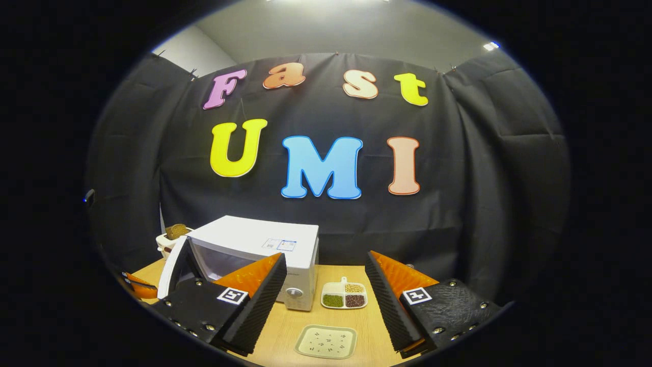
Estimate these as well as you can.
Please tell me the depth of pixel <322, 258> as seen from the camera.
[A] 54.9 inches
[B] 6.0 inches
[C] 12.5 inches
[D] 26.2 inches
[D]
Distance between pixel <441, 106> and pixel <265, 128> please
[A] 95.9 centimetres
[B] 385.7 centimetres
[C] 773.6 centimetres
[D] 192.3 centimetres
[A]
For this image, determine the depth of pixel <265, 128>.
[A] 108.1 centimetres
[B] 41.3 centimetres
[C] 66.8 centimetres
[C]
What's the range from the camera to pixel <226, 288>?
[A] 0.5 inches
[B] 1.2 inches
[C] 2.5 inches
[C]
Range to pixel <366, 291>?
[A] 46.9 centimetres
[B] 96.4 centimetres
[A]
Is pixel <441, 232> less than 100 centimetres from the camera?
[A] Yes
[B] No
[A]
